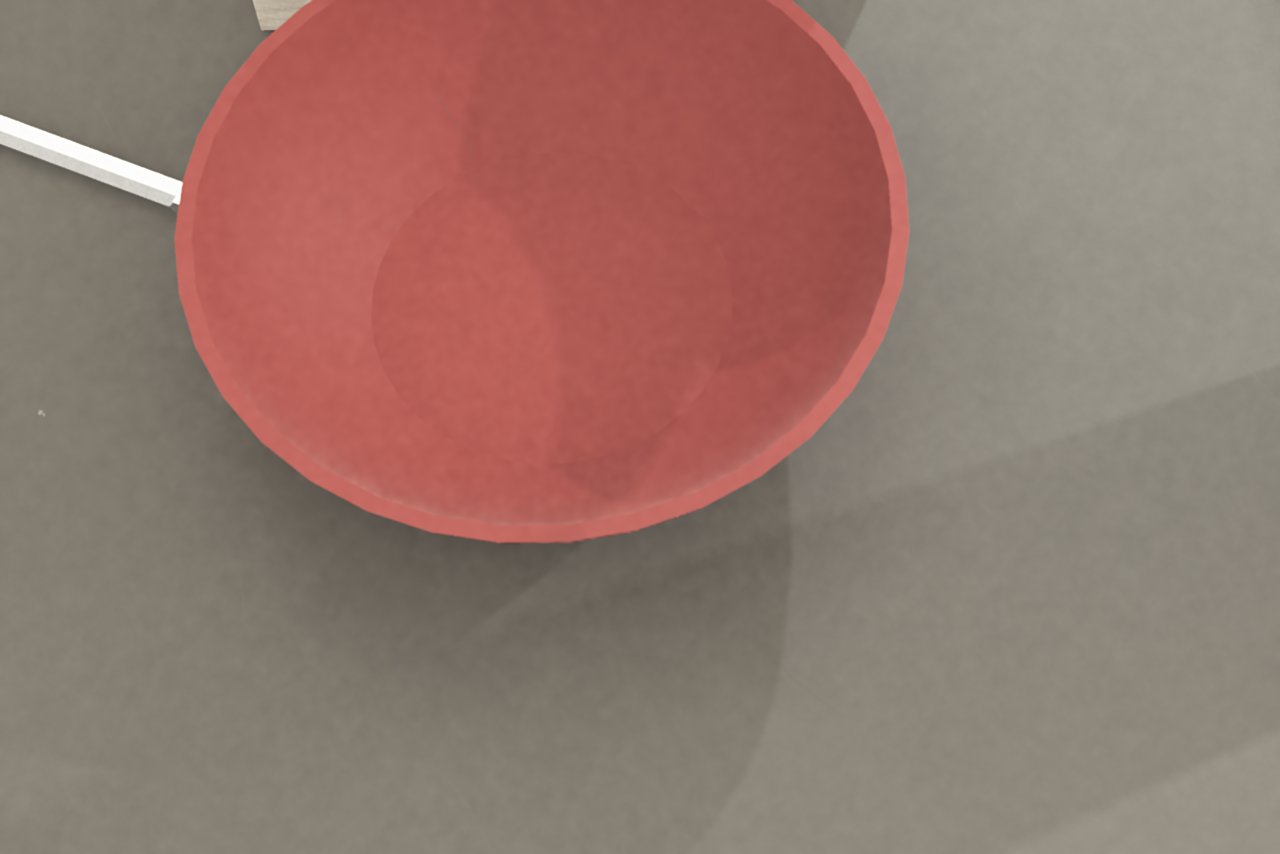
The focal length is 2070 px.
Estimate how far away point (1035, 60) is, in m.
0.421
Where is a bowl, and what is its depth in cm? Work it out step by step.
Location: (541, 253)
Edges: (177, 271), (903, 271)
Size in the image = 903 - 177 = 726 px
Actual size ≈ 12.6 cm
Distance = focal length × actual size / size in the image = 2070 × 12.6 / 726 = 35.9 cm
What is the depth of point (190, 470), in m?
0.382
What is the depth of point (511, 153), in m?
0.408
